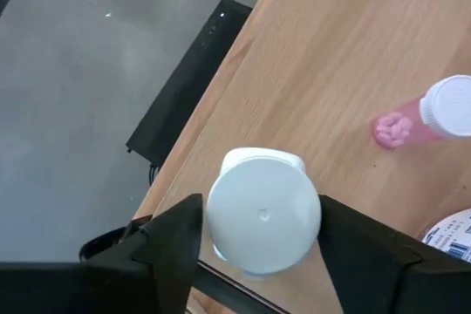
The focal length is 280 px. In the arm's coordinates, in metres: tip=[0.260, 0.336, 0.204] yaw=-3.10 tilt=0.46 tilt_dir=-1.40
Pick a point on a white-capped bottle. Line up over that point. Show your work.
White-capped bottle: pixel (262, 219)
Where the gripper would land: (264, 208)
Error right in the image ~ -0.001 m
Error up in the image ~ -0.002 m
Image right, in the arm's axes = (cos(yaw), sin(yaw)) = (cos(-3.10), sin(-3.10)) = (-0.999, -0.042)
Image up, in the arm's axes = (-sin(yaw), cos(yaw)) = (0.042, -0.999)
Move = error right * image right + error up * image up = -0.001 * (-0.999, -0.042) + (-0.002) * (0.042, -0.999) = (0.001, 0.002) m
Goal = tip + move = (0.260, 0.336) + (0.001, 0.002) = (0.261, 0.338) m
Distance to move = sqrt(0.001**2 + 0.002**2) = 0.002 m
Lined up before the move (within 0.02 m)? 0.002 < 0.02, so yes
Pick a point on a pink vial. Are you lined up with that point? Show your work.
Pink vial: pixel (433, 114)
Where the gripper would land: (264, 208)
Error right in the image ~ 0.071 m
Error up in the image ~ 0.038 m
Image right, in the arm's axes = (cos(yaw), sin(yaw)) = (cos(-3.10), sin(-3.10)) = (-0.999, -0.042)
Image up, in the arm's axes = (-sin(yaw), cos(yaw)) = (0.042, -0.999)
Move = error right * image right + error up * image up = 0.071 * (-0.999, -0.042) + 0.038 * (0.042, -0.999) = (-0.069, -0.041) m
Goal = tip + move = (0.260, 0.336) + (-0.069, -0.041) = (0.191, 0.295) m
Distance to move = sqrt((-0.069)**2 + (-0.041)**2) = 0.080 m
Lined up (within 0.02 m)? 0.080 >= 0.02, so no
